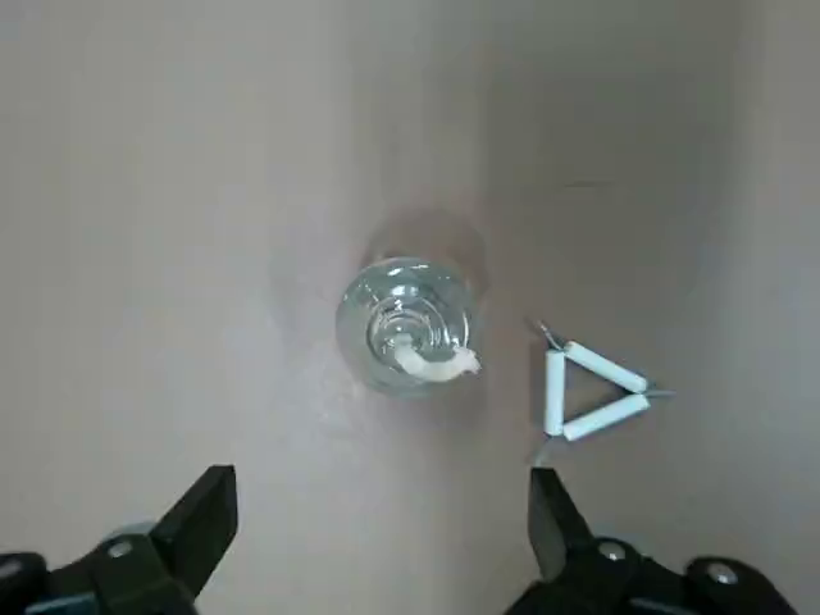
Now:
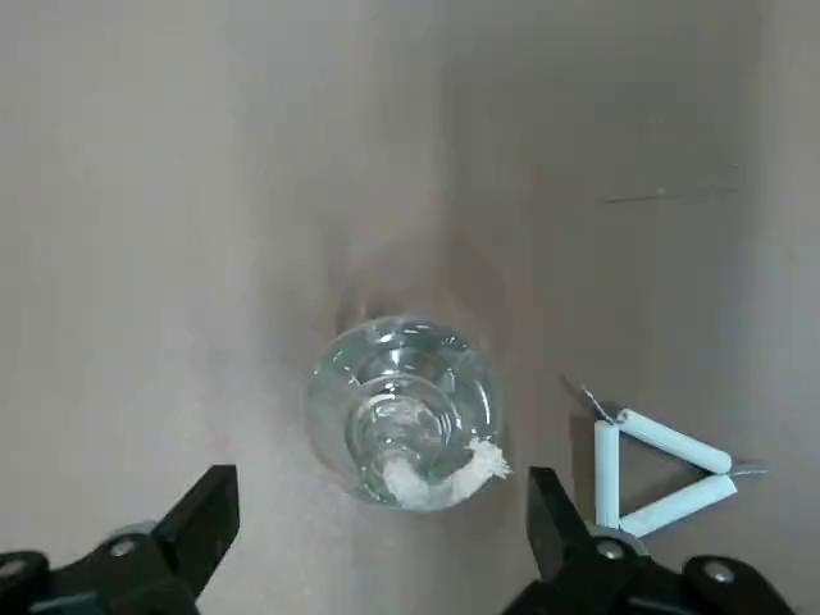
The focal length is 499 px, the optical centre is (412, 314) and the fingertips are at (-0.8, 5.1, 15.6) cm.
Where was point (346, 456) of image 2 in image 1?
[367, 352]
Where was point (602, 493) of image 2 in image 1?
[551, 404]
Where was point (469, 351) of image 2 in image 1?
[457, 286]
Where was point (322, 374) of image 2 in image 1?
[350, 300]
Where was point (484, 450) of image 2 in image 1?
[463, 352]
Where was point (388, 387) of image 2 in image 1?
[398, 303]
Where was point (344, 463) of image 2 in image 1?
[363, 360]
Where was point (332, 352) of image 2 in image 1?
[358, 280]
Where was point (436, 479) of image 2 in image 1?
[430, 361]
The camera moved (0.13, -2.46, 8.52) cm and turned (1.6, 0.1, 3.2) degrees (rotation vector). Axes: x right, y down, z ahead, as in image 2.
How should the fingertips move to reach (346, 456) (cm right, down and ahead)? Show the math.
Match in image 1: (367, 352)
Lens distortion: small
Without the rotation = (367, 352) rotated by (-1.6, -0.1, -3.2) degrees = (369, 369)
Parallax in y = 369 - 456 = -87 px
Pixels from centre = 369 - 314 = 55 px
Depth = (focal length × move down - pixels from centre × move ahead) / parallax = (499 × (-2.46) - 55 × 8.52) / (-87) = (-1227.54 - 468.6) / (-87) = -1696.14 / (-87) = 19.5 cm
Right of the camera = (x - centre x) × depth / focal length = (346 - 412) × 19.5 / 499 = -2.6 cm
Down from the camera = (y - centre y) × depth / focal length = (456 - 314) × 19.5 / 499 = 5.5 cm
From the fingertips = (right, down, depth) - fingertips = (-2.6, 5.5, 19.5) - (-0.8, 5.1, 15.6) = (-1.8, 0.4, 3.9) cm
Between the fingers? no
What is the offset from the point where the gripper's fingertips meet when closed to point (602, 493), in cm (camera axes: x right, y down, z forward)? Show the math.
Match in image 1: (551, 404)
Lens distortion: small
Without the rotation = (551, 404) rotated by (-1.6, -0.1, -3.2) degrees = (556, 410)
Parallax in y = 410 - 493 = -83 px
Pixels from centre = 410 - 314 = 96 px
Depth = (focal length × move down - pixels from centre × move ahead) / parallax = (499 × (-2.46) - 96 × 8.52) / (-83) = (-1227.54 - 817.92) / (-83) = -2045.46 / (-83) = 24.6 cm
Right of the camera = (x - centre x) × depth / focal length = (602 - 412) × 24.6 / 499 = 9.4 cm
Down from the camera = (y - centre y) × depth / focal length = (493 - 314) × 24.6 / 499 = 8.8 cm
From the fingertips = (right, down, depth) - fingertips = (9.4, 8.8, 24.6) - (-0.8, 5.1, 15.6) = (10.2, 3.7, 9.0) cm
Between the fingers? no
